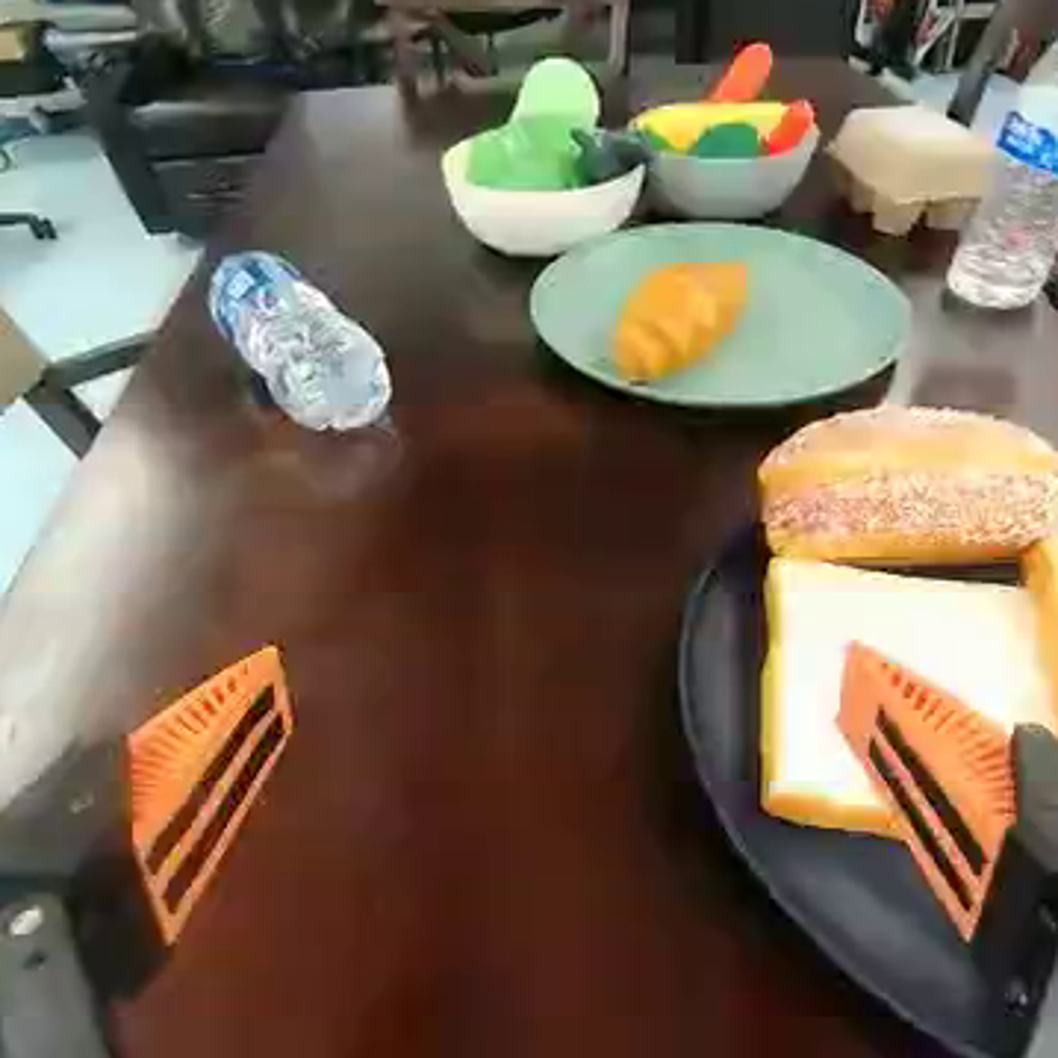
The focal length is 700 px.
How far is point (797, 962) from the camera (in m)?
0.211
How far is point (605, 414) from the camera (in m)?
0.417
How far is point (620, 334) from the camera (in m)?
0.430
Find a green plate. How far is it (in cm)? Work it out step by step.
Location: (844, 355)
Edges: (531, 306), (907, 325)
Size in the image = sqrt((907 - 531)**2 + (325 - 306)**2) = 376 px
Real size ~ 24.9 cm
Distance = focal length * real size / size in the image = 700 * 24.9 / 376 = 46.4 cm
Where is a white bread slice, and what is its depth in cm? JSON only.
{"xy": [862, 602], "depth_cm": 27.9}
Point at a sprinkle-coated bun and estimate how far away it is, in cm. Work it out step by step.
Location: (918, 484)
Edges: (918, 408), (918, 564)
Size in the image = 564 - 408 = 156 px
Real size ~ 6.5 cm
Distance = focal length * real size / size in the image = 700 * 6.5 / 156 = 29.2 cm
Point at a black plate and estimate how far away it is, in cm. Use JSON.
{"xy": [720, 735], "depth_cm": 25.7}
